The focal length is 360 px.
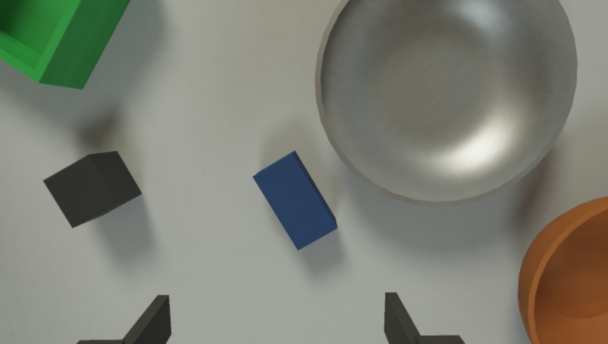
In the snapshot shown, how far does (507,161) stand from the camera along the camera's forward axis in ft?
0.663

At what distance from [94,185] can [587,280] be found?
305 mm

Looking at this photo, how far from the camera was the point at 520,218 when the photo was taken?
0.750ft

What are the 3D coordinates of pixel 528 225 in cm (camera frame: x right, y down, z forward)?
(14.3, 3.4, 22.9)

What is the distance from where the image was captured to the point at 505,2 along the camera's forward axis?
0.196 meters

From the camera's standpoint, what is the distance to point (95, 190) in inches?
8.03

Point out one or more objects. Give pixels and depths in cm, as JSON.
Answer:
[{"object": "bowl", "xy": [444, 93], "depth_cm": 21.7}, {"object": "block", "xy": [92, 187], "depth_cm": 20.4}]

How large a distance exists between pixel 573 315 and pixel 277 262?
193 millimetres

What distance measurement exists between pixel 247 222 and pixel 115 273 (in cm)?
9.8

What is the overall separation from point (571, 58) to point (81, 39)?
0.859 ft

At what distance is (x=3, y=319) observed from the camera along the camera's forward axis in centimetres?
25.2

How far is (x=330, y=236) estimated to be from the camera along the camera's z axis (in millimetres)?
235

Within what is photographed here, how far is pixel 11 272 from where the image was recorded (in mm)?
247

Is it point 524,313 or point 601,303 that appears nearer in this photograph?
point 524,313

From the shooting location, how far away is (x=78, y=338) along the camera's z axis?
25.1 cm

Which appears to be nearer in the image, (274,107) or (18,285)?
(274,107)

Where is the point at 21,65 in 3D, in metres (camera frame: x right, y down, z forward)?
(-0.150, -0.057, 0.191)
